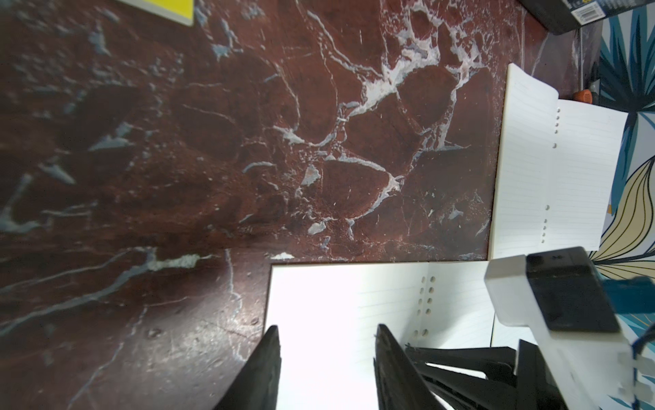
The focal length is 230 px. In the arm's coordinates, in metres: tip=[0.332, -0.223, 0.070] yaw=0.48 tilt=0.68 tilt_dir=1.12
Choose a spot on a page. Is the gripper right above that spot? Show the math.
Page: pixel (530, 97)
Going straight down, the gripper lands at: (279, 286)
Offset right in the image ≈ 0.330 m
Offset up in the image ≈ 0.158 m
Image right, in the arm's axes = (cos(yaw), sin(yaw)) = (cos(0.48), sin(0.48)) = (0.887, 0.462)
Image up, in the arm's axes = (-sin(yaw), cos(yaw)) = (-0.462, 0.887)
Move = offset right × image right + offset up × image up = 0.330 × (0.887, 0.462) + 0.158 × (-0.462, 0.887) = (0.220, 0.293) m
New position = tip + move = (0.332, -0.223) + (0.220, 0.293) = (0.552, 0.070) m
Length of the move = √(0.220² + 0.293²) = 0.366 m
Lined up (within 0.02 m)? 0.366 ≥ 0.02, so no
